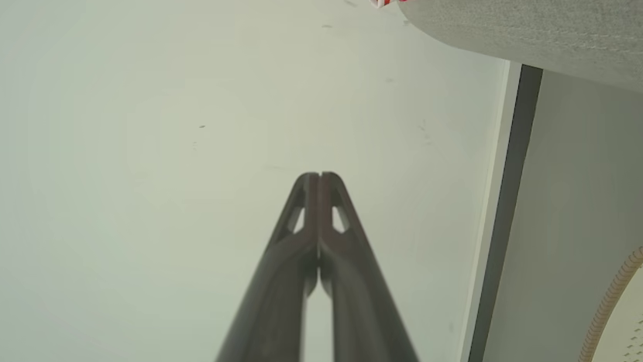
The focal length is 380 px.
**Question:** Of the two, point <431, 310> and point <592, 248>, which one is farther back?
1: point <431, 310> 2: point <592, 248>
**Answer:** 1

**Question:** Judge whether point <565, 30> lies more than 90 mm away from the camera.
1: Yes 2: No
**Answer:** 1

**Question:** Is point <548, 174> more than 900 mm from where the picture was taken?
1: No 2: Yes
**Answer:** 1

**Question:** In this picture, how far from the camera is point <156, 178>?
1: 191 mm 2: 102 mm 3: 358 mm 4: 672 mm
**Answer:** 4

**Question:** At what distance from the camera does point <404, 206> appear?
1: 469 mm 2: 738 mm
**Answer:** 2

**Question:** What is the distance between the camera and point <59, 139>?
1: 623 mm 2: 355 mm
**Answer:** 1

